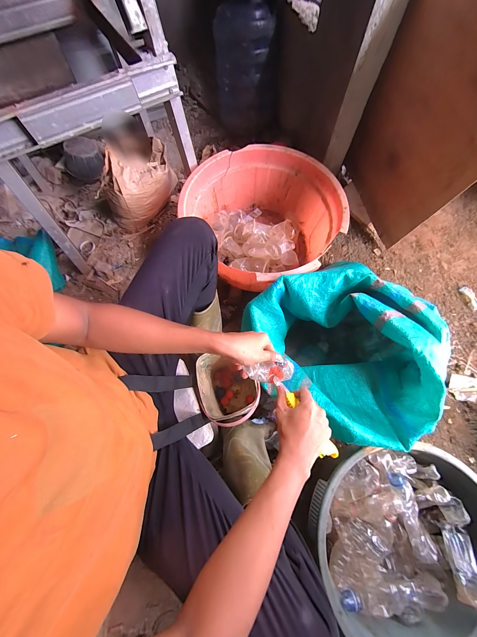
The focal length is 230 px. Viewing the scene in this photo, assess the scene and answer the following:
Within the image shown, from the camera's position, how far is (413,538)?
1.792 feet

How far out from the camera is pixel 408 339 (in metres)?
0.509

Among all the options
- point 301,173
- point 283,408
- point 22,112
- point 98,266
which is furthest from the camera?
point 98,266

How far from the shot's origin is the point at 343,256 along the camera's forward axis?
998mm

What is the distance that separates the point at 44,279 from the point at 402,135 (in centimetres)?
108.2

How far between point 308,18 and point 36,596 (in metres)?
1.517

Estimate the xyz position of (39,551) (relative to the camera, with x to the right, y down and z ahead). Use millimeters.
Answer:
(-152, 178, 177)

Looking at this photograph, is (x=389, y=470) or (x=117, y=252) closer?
(x=389, y=470)

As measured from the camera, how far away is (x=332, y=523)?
0.606m

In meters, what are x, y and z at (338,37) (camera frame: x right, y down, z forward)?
(0.360, -1.007, 0.832)

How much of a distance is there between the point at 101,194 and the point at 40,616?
137.0cm

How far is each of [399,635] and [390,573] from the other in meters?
0.097

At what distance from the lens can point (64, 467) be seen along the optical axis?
0.217 m

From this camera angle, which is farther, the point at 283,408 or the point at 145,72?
the point at 145,72

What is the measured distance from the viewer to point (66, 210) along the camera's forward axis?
1.128m

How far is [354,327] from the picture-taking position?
0.805 meters

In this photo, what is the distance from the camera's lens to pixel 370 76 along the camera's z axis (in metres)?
0.716

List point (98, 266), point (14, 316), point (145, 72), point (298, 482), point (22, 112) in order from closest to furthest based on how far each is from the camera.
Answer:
1. point (14, 316)
2. point (298, 482)
3. point (22, 112)
4. point (145, 72)
5. point (98, 266)

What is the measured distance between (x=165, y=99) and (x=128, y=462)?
2.904 ft

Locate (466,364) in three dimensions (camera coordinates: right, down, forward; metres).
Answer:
(0.832, 0.169, 0.848)

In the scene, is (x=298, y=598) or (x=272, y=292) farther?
(x=272, y=292)

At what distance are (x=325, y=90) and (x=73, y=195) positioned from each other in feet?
4.097

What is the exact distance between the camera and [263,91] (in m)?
1.035
